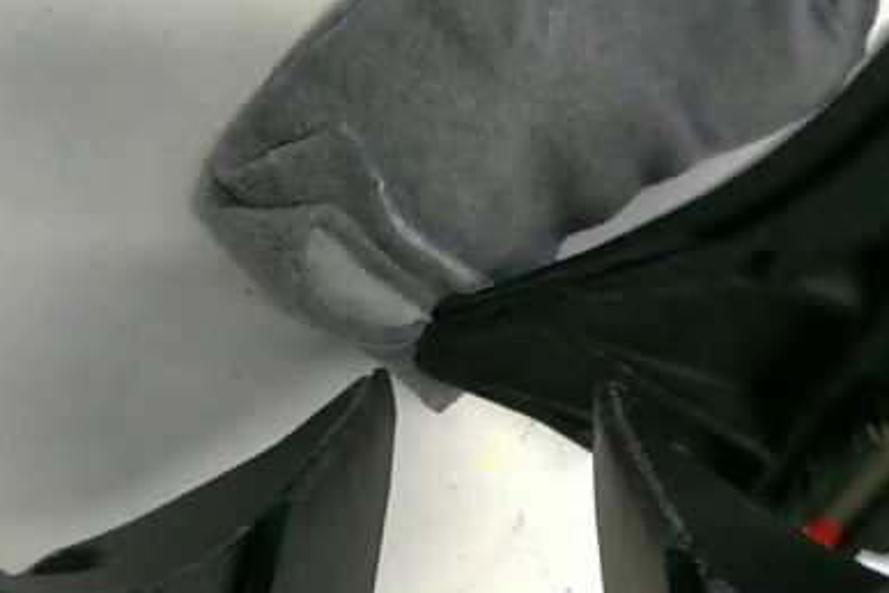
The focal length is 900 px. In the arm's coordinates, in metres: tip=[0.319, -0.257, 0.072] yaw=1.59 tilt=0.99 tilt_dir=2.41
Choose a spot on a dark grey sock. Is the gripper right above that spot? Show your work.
Dark grey sock: at (593, 21)
Going straight down, the gripper lands at: (294, 330)
Offset right in the image ≈ 0.086 m
Offset up in the image ≈ 0.067 m
Image right, in the arm's axes = (cos(yaw), sin(yaw)) = (cos(1.59), sin(1.59)) = (-0.019, 1.000)
Image up, in the arm's axes = (-sin(yaw), cos(yaw)) = (-1.000, -0.019)
Move = offset right * image right + offset up * image up = 0.086 * (-0.019, 1.000) + 0.067 * (-1.000, -0.019) = (-0.069, 0.085) m
Goal = tip + move = (0.319, -0.257) + (-0.069, 0.085) = (0.250, -0.172) m
Length of the move = sqrt((-0.069)^2 + 0.085^2) = 0.109 m
Lined up (within 0.02 m)? 0.109 >= 0.02, so no
